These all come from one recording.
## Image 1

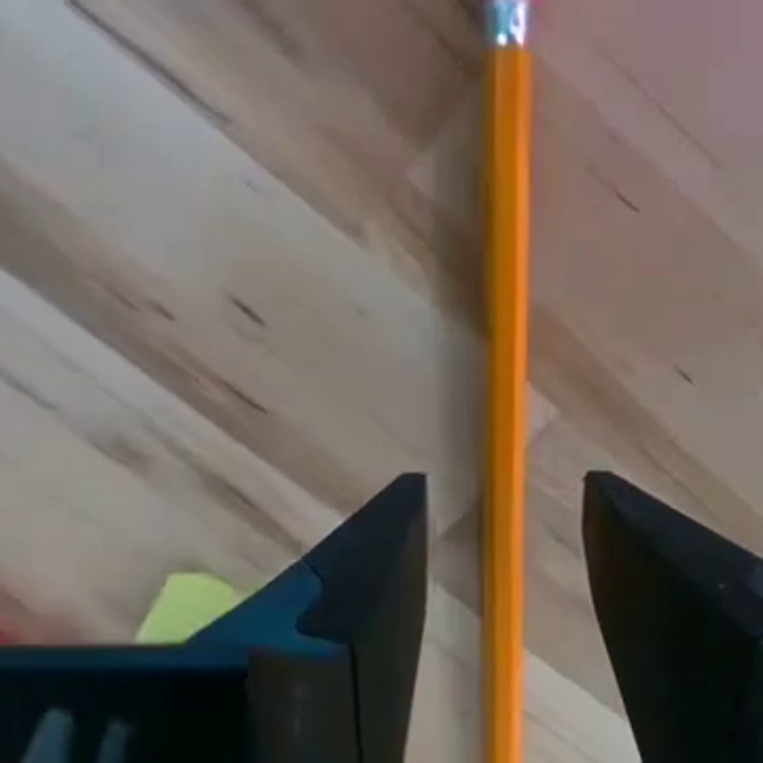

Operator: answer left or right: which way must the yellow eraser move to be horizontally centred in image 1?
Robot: Right.
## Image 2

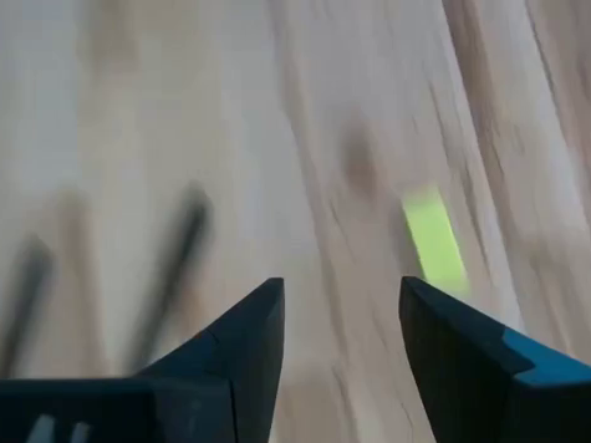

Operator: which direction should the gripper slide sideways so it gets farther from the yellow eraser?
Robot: Left.
